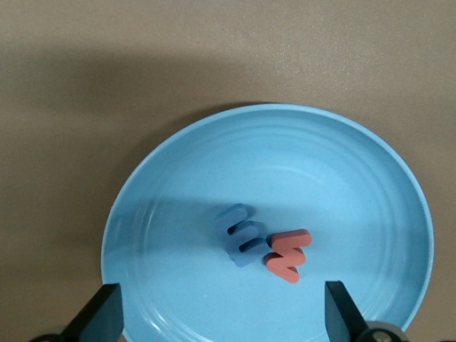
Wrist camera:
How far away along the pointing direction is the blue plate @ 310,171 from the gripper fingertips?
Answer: About 5.0 cm, forward only.
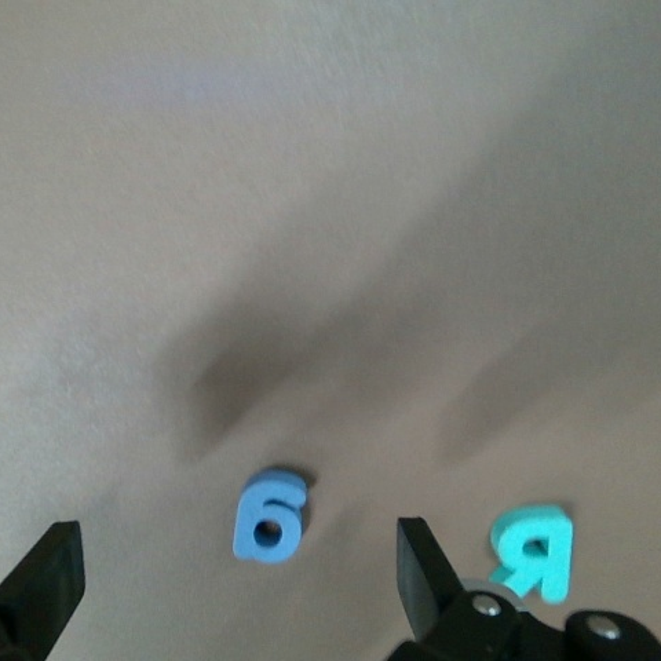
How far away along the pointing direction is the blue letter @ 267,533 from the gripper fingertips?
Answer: About 2.9 cm, forward only.
